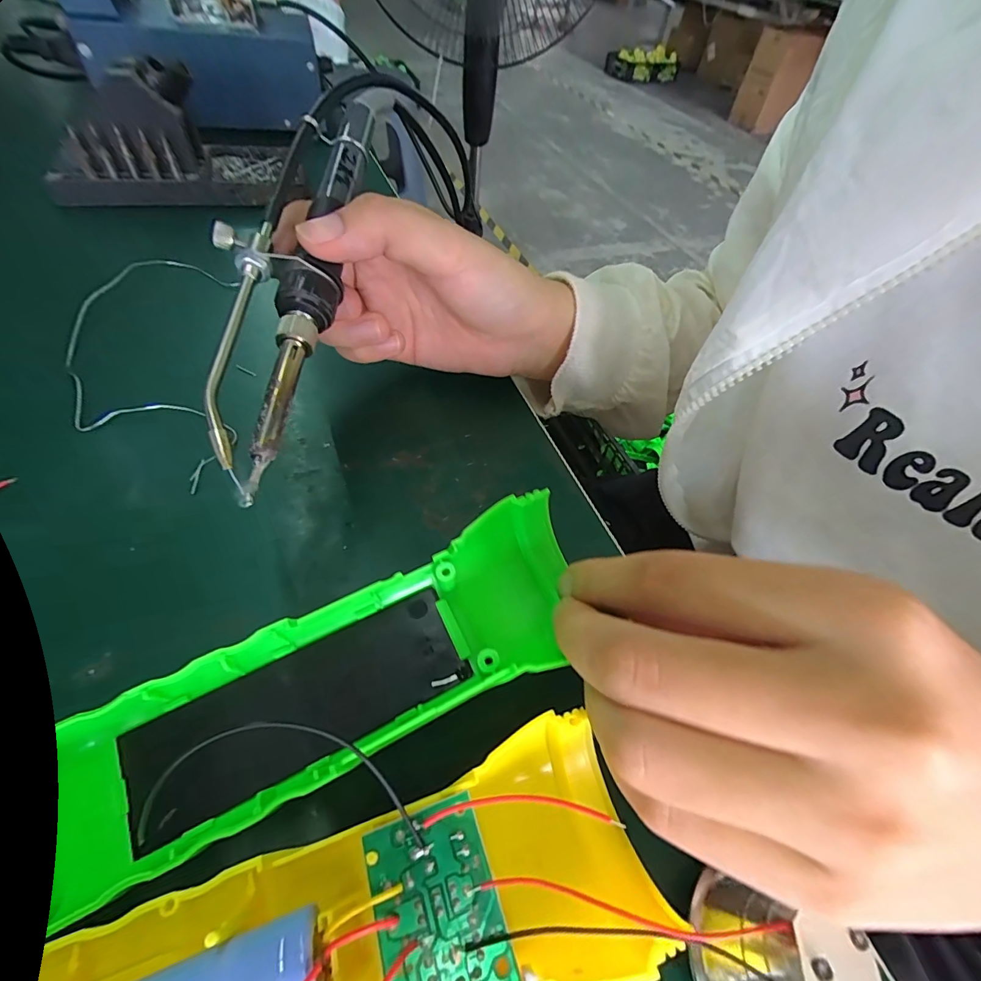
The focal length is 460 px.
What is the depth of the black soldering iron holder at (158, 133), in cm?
31.9
